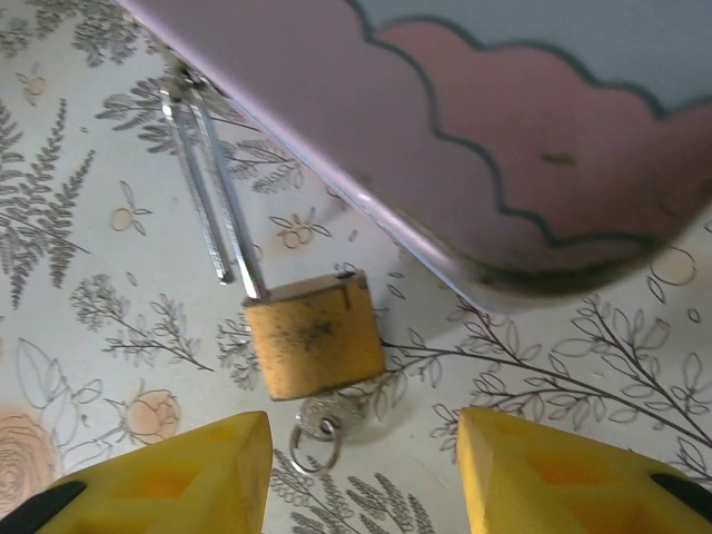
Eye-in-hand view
Does the key seen at (x=317, y=428) sit on the left-hand side of the gripper in this picture? Answer in JSON.
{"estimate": true}
The padlock seen at (x=315, y=334) right of the gripper? Answer in JSON.
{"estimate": false}
What's the depth to the padlock seen at (x=315, y=334)? Measure in centimeters. Answer in JSON.
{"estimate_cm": 10.0}
